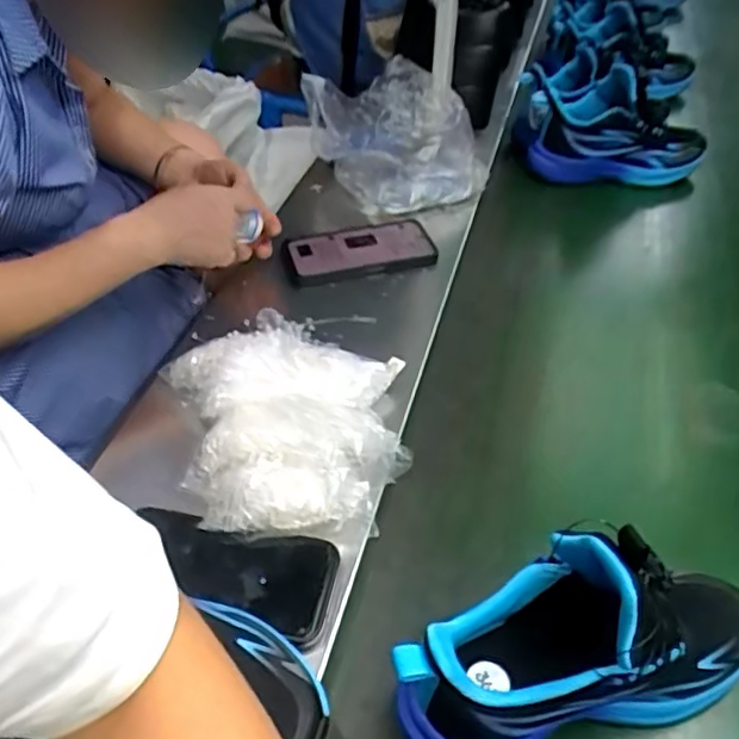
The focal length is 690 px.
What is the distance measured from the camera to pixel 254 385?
55.4 cm

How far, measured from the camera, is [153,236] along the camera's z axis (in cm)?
59.6

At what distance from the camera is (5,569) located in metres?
0.215

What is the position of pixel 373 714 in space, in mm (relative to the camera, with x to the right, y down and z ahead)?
(3, 220, 439)

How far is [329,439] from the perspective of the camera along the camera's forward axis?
51.1 centimetres

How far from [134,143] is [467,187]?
0.411 meters

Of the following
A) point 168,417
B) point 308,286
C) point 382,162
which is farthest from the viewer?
point 382,162

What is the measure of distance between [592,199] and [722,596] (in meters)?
0.631

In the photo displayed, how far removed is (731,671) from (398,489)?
0.259 meters

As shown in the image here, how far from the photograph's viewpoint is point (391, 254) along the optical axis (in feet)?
2.562

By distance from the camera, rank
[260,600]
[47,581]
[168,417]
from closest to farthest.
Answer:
[47,581]
[260,600]
[168,417]

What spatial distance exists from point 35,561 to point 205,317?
1.630 feet

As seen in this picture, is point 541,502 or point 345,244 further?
point 345,244

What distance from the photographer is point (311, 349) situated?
612 millimetres

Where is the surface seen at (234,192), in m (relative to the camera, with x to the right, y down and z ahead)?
(-0.131, -0.171, 0.666)

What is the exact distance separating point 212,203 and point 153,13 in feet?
0.819

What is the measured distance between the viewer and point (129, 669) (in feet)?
0.771

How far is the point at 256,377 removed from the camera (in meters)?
0.559

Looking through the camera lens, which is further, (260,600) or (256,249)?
(256,249)

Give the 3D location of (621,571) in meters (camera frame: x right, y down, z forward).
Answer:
(0.128, 0.102, 0.349)

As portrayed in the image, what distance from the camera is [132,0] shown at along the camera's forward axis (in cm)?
73.6

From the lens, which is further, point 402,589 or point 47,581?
point 402,589

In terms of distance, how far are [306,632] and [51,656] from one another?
25.0 cm
